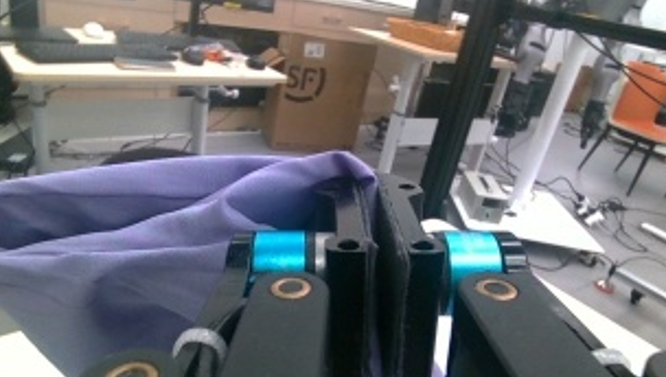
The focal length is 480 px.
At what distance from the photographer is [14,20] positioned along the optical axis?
1.466m

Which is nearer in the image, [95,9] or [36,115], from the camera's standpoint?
[36,115]

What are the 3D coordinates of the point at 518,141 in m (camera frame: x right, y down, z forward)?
(1.396, -0.353, 3.639)

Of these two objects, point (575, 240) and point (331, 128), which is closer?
point (575, 240)

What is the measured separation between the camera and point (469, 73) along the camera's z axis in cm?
148.4

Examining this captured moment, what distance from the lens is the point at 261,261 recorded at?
0.286 ft

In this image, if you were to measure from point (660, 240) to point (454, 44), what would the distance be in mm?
1584

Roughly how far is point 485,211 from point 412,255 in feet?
7.270

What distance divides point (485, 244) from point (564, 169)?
3648 millimetres

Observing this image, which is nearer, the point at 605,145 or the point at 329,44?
the point at 329,44

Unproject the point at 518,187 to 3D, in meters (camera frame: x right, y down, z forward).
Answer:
(0.931, -0.004, 2.417)

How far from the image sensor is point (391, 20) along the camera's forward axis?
249.7 centimetres

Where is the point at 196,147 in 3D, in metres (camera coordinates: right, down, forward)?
(-0.568, -0.167, 1.968)

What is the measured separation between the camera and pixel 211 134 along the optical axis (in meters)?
2.816

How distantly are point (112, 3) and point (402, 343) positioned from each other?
92.78 inches

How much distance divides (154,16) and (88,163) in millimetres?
734

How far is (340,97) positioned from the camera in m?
2.798

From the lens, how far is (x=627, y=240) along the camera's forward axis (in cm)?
251.9

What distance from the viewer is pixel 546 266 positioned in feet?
6.806

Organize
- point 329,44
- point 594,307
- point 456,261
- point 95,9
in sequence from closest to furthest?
point 456,261 < point 594,307 < point 95,9 < point 329,44

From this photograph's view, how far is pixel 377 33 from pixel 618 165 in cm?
235.1

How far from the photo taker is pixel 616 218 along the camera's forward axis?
280.2 cm

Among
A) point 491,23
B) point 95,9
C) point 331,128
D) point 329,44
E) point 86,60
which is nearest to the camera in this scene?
point 86,60
